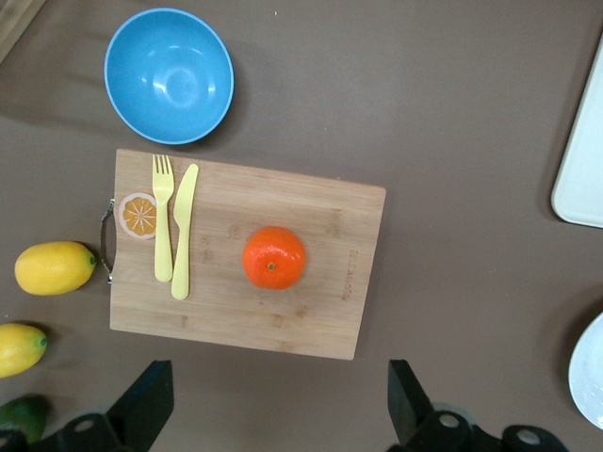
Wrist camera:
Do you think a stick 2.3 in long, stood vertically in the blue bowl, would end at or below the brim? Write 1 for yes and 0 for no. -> 0
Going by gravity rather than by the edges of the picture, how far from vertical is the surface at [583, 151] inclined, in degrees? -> 89 deg
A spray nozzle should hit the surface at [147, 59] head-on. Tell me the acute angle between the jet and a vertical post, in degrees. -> 38 deg
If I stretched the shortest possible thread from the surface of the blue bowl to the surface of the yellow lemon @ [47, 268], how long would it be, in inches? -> 6.2 in
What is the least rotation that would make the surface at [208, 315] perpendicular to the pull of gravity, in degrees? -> 1 deg
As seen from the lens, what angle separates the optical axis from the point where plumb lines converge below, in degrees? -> 11 deg
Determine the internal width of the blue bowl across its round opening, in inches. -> 4.9 in
